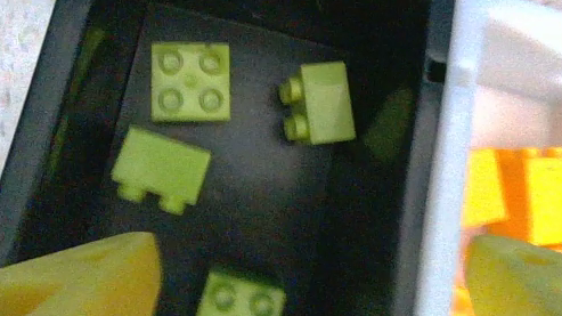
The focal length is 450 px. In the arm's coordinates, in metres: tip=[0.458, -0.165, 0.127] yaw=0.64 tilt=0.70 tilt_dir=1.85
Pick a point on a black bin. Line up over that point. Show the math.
Black bin: at (49, 88)
Going straight down, the gripper lands at: (242, 212)
Error right in the picture ~ -0.062 m
Error up in the picture ~ 0.039 m
Picture right, in the arm's axes = (cos(yaw), sin(yaw)) = (cos(0.64), sin(0.64)) = (0.802, 0.597)
Picture up, in the arm's axes = (-sin(yaw), cos(yaw)) = (-0.597, 0.802)
Move = error right * picture right + error up * picture up = -0.062 * (0.802, 0.597) + 0.039 * (-0.597, 0.802) = (-0.073, -0.006) m
New position = tip + move = (0.458, -0.165) + (-0.073, -0.006) = (0.385, -0.171) m
Distance to move = sqrt((-0.073)**2 + (-0.006)**2) = 0.073 m
Lined up to begin with (within 0.02 m)? 0.073 >= 0.02, so no
